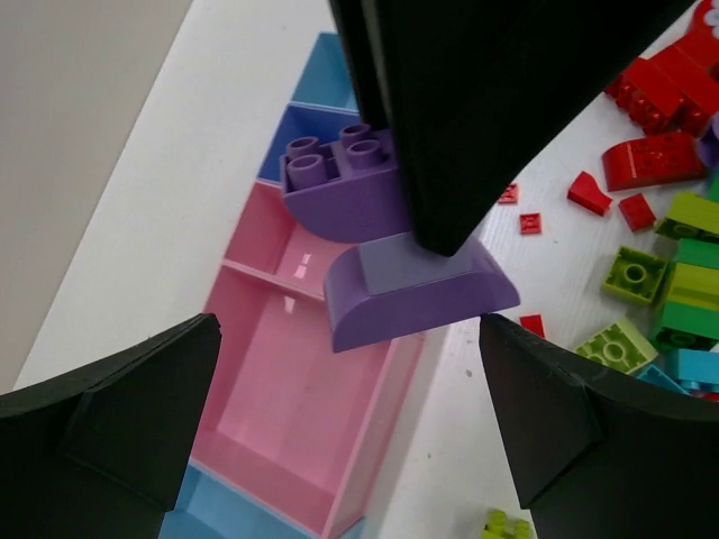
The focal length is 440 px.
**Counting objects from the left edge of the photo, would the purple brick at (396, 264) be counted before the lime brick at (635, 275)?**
Yes.

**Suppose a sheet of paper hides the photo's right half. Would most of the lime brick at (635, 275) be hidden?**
Yes.

